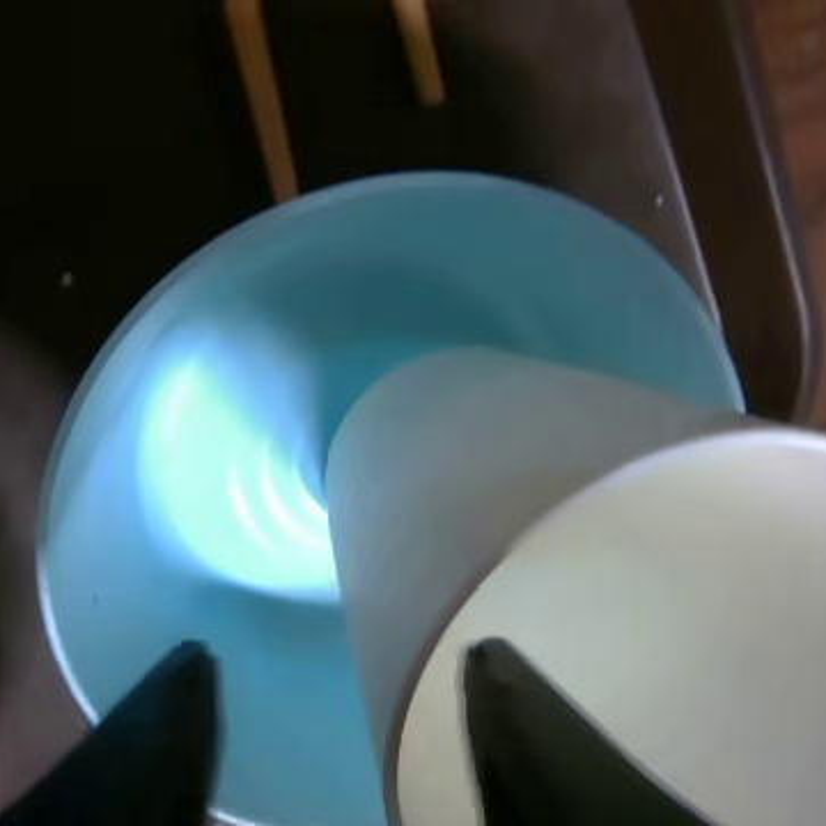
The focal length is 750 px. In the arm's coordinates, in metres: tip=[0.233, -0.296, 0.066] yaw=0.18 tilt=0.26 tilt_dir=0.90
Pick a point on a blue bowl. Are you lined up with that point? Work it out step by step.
Blue bowl: at (193, 460)
Where the gripper would land: (270, 496)
Gap right in the image ~ -0.015 m
Gap up in the image ~ 0.009 m
Image right, in the arm's axes = (cos(yaw), sin(yaw)) = (cos(0.18), sin(0.18)) = (0.984, 0.179)
Image up, in the arm's axes = (-sin(yaw), cos(yaw)) = (-0.179, 0.984)
Move = gap right * image right + gap up * image up = -0.015 * (0.984, 0.179) + 0.009 * (-0.179, 0.984) = (-0.016, 0.006) m
New position = tip + move = (0.233, -0.296) + (-0.016, 0.006) = (0.217, -0.290) m
Length of the move = sqrt((-0.016)**2 + 0.006**2) = 0.017 m
Lined up (within 0.02 m)? 0.017 < 0.02, so yes
